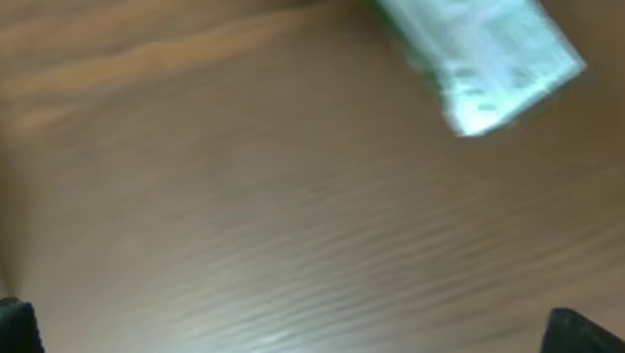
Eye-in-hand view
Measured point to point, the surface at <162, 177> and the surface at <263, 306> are 0.078 meters apart.
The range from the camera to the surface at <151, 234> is 0.285 meters.
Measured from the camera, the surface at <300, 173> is 0.285 meters away.
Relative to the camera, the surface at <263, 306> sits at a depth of 0.287 meters.
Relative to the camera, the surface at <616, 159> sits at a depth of 0.288 meters.
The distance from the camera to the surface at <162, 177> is 0.284 meters.
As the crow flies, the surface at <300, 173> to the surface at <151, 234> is 0.077 meters.
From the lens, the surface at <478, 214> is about 0.287 meters away.
